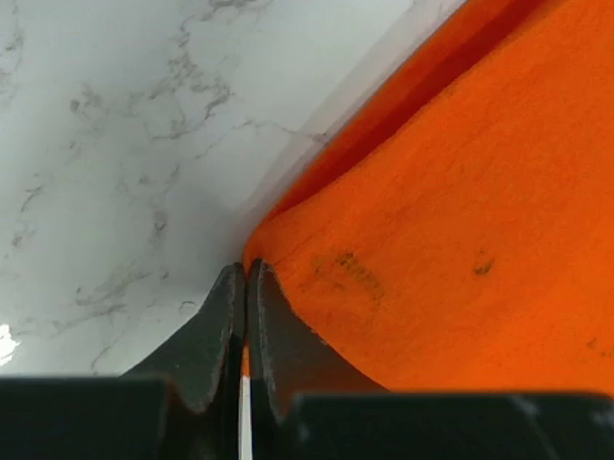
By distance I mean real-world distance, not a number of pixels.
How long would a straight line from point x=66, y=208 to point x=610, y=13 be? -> The real-world distance between point x=66, y=208 and point x=610, y=13 is approximately 167 mm.
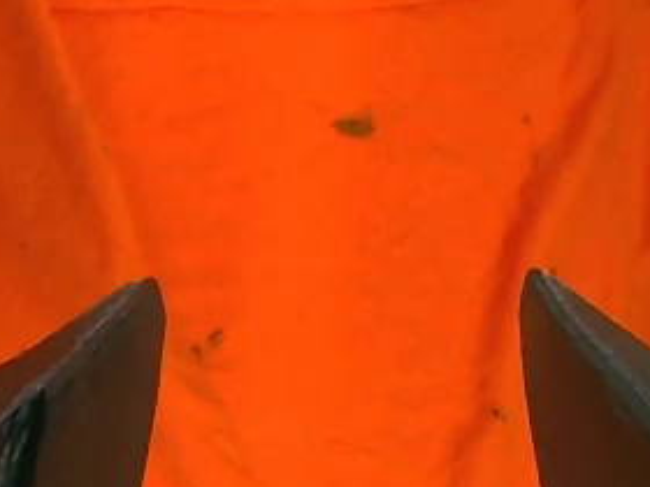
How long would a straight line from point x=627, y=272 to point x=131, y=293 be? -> The real-world distance between point x=627, y=272 and point x=131, y=293 is approximately 413 mm.
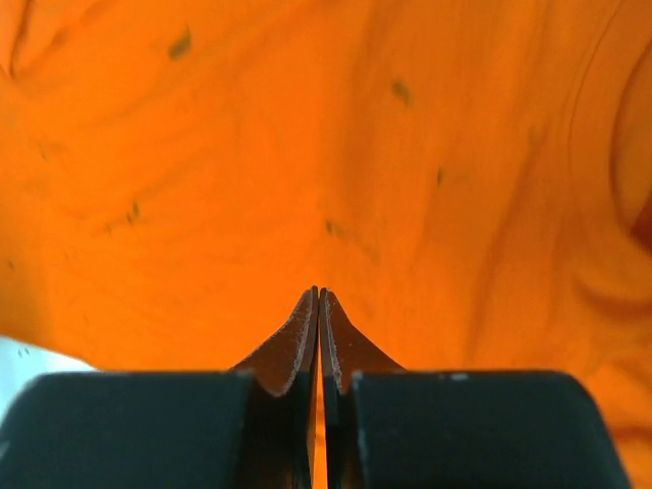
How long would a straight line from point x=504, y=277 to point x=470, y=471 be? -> The real-world distance between point x=504, y=277 and point x=470, y=471 is approximately 188 mm.
